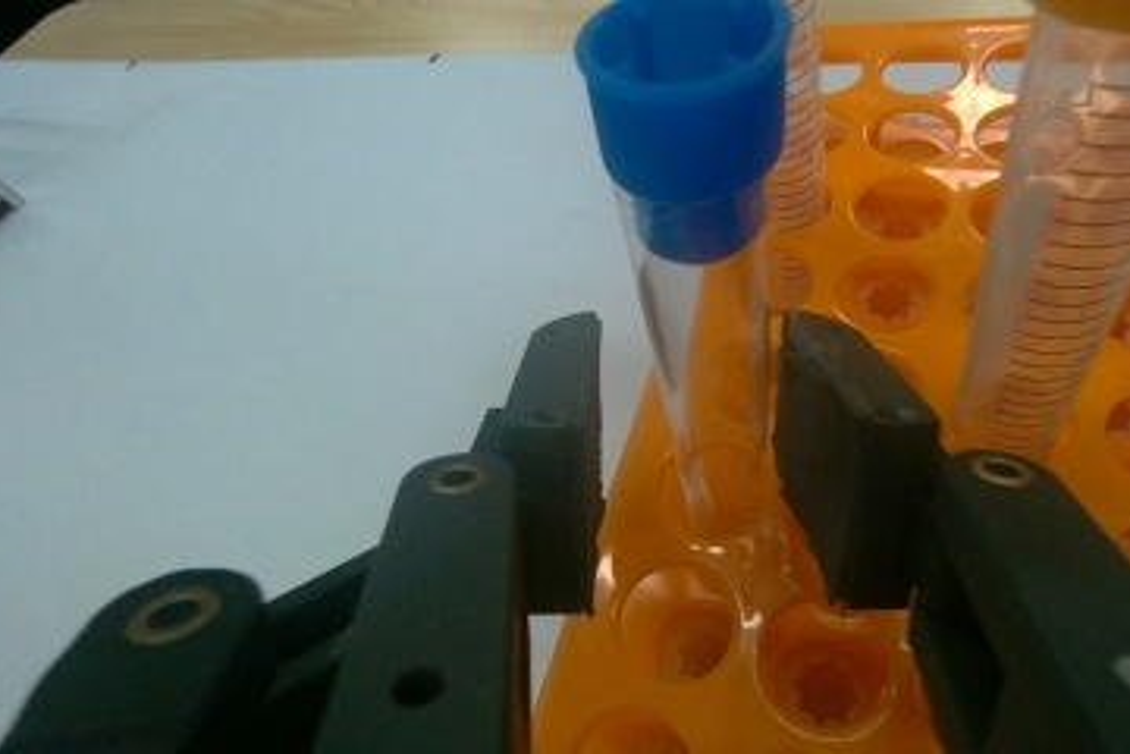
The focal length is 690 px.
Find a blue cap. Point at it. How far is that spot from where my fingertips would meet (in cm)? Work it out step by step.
Where the fingertips would meet: pixel (693, 416), depth ~ 11.2 cm
Blue cap: pixel (679, 58), depth ~ 5.5 cm
Ahead = object depth - fingertip depth = 5.5 - 11.2 = -5.7 cm
Right of the fingertips ~ -0.6 cm
Down from the fingertips ~ -3.2 cm
Distance = sqrt(ahead**2 + right**2 + down**2) = sqrt((-5.7)**2 + (-0.6)**2 + (-3.2)**2) = 6.6 cm
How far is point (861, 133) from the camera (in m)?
0.154
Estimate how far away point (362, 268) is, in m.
0.239
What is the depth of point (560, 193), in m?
0.237
